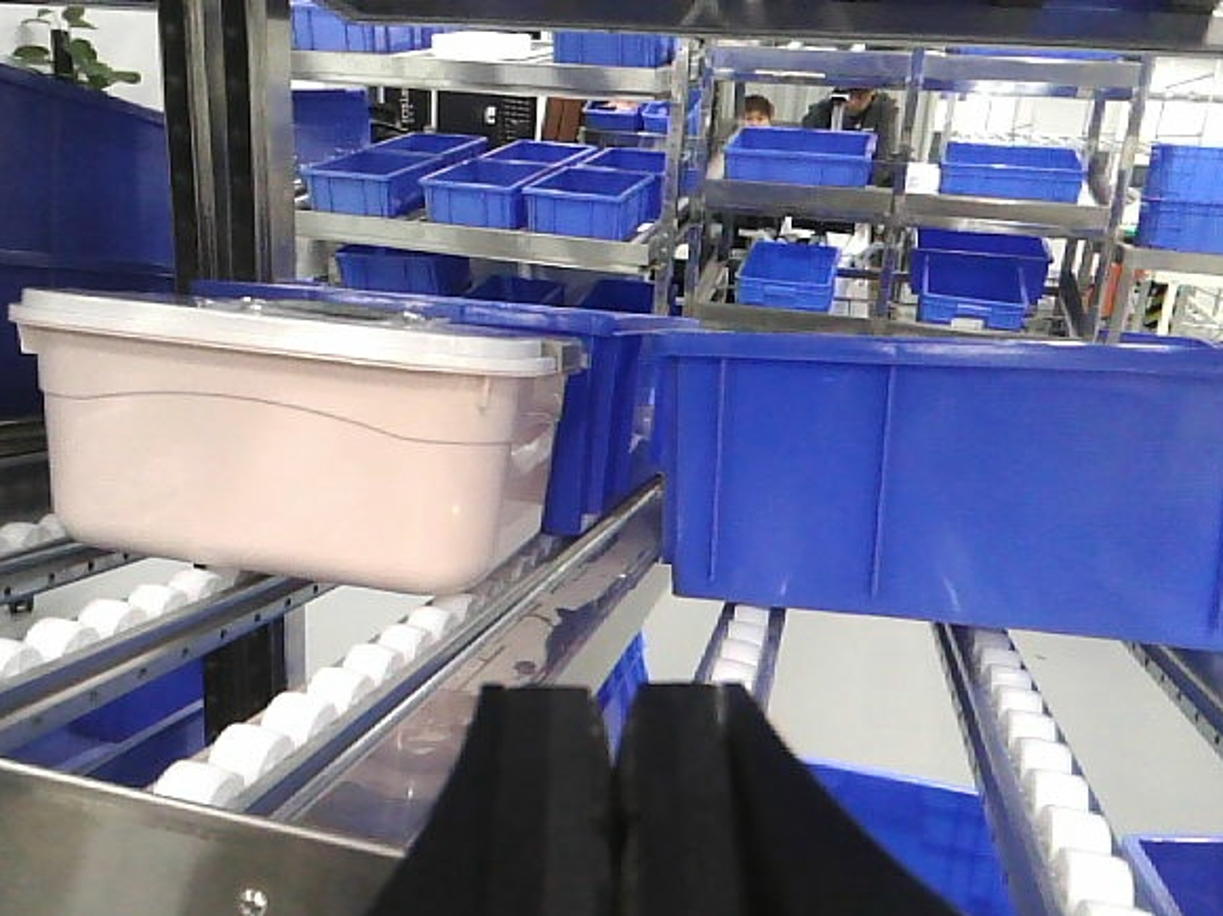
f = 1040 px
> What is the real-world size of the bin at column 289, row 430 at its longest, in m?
Roughly 0.294 m
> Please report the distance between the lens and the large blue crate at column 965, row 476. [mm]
Roughly 607 mm
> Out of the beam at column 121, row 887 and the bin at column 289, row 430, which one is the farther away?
The bin
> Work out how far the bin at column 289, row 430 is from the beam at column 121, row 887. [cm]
Roughly 30.0 cm
